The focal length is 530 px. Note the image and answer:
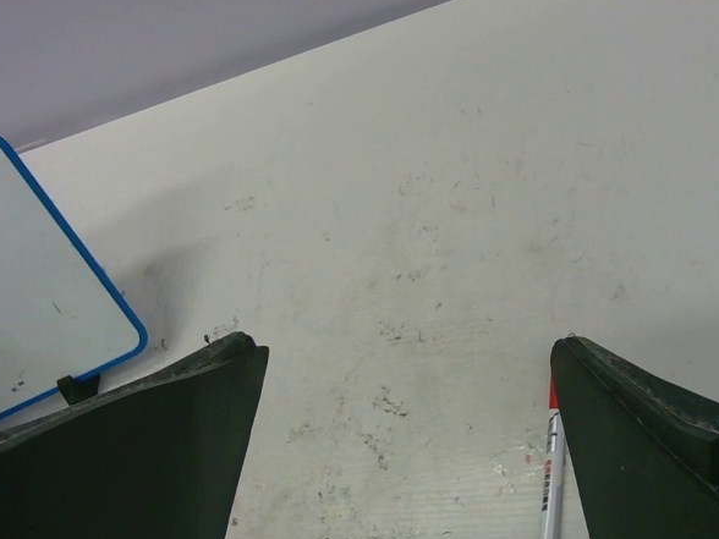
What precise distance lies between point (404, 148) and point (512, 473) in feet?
0.996

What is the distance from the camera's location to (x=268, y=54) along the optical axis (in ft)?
2.139

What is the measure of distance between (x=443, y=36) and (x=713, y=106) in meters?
0.275

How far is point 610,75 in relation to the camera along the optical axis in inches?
17.23

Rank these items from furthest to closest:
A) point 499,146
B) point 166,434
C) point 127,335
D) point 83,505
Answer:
point 127,335
point 499,146
point 166,434
point 83,505

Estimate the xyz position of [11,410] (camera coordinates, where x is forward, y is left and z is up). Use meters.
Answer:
(0.521, 0.319, -0.130)

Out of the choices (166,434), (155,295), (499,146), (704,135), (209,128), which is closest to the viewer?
(166,434)

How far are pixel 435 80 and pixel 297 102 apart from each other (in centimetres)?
16.2

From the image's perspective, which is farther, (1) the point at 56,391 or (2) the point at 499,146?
(1) the point at 56,391

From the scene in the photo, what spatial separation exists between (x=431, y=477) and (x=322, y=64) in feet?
1.520

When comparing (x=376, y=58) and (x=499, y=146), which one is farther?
(x=376, y=58)

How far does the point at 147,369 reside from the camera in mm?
510

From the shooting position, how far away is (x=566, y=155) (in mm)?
420

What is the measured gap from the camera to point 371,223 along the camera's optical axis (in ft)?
1.559

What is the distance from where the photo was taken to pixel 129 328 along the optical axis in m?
0.487

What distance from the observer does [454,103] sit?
500 mm

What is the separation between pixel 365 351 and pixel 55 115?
60.7cm

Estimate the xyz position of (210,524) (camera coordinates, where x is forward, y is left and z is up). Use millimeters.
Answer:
(115, 31, -54)

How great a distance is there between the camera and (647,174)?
0.382 m

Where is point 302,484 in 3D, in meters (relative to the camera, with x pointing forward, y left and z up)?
(0.389, 0.040, -0.156)

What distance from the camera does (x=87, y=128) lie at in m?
0.795

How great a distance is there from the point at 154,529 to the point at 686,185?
15.78 inches
